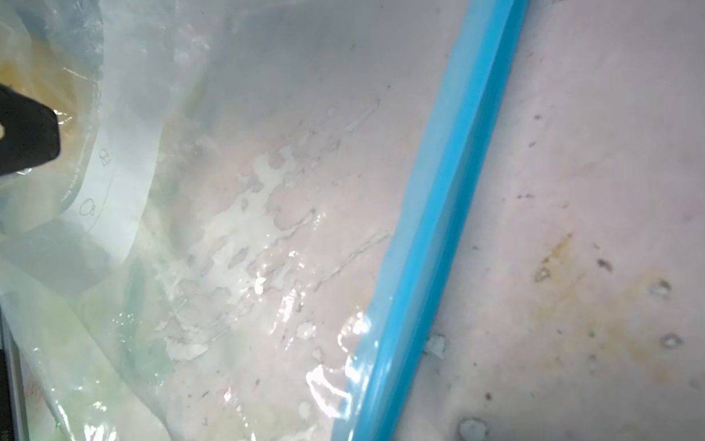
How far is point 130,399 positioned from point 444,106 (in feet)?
0.647

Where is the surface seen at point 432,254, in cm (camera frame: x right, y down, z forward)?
(2.4, 1.0, 11.9)

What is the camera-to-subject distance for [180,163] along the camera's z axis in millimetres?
214

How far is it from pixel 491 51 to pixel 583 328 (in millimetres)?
79

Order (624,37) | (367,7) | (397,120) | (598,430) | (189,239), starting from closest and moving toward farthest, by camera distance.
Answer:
(598,430) → (624,37) → (397,120) → (367,7) → (189,239)

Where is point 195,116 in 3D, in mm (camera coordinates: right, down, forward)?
(-88, -53, 217)

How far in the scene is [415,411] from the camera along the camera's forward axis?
110 mm

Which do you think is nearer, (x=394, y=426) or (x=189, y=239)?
(x=394, y=426)

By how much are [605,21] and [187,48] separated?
20.6cm

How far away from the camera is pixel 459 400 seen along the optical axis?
0.343ft

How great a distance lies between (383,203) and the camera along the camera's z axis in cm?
13.6

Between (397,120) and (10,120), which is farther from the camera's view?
(397,120)

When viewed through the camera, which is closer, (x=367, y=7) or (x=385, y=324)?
(x=385, y=324)

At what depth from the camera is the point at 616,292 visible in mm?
95

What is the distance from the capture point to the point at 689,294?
8.8cm

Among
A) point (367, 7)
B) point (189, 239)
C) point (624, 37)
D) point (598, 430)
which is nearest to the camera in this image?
point (598, 430)

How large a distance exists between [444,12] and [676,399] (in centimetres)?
12.4

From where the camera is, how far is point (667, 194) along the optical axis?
0.096 metres

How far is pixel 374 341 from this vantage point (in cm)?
12.3

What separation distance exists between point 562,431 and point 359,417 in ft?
0.181

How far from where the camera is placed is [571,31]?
0.389ft

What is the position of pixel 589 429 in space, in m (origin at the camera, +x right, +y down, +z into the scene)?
(0.054, 0.045, 0.089)

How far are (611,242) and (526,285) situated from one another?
21 mm
